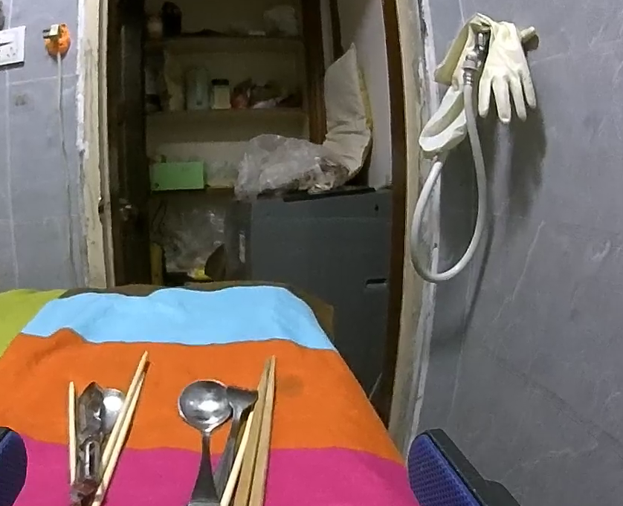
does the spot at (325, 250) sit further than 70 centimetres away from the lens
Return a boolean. True
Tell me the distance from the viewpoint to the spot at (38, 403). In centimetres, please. Its depth is about 31.3 centimetres.
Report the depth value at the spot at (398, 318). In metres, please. The depth is 1.114 metres.
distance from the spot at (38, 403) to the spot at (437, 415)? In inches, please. Best guess: 38.8 inches.
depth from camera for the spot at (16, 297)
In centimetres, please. About 59.0 centimetres from the camera.
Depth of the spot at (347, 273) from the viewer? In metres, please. Maybe 1.398 metres.
